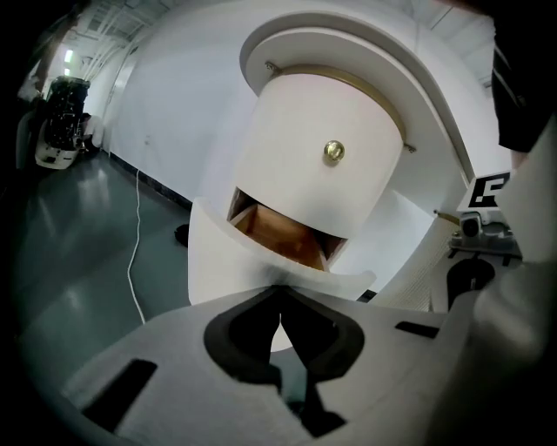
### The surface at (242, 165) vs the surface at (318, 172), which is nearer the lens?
the surface at (318, 172)

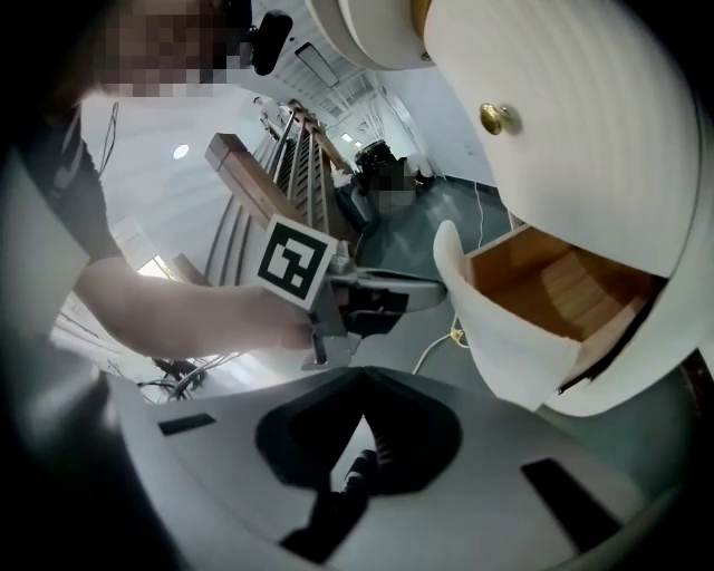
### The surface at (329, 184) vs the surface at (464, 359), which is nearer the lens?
the surface at (464, 359)

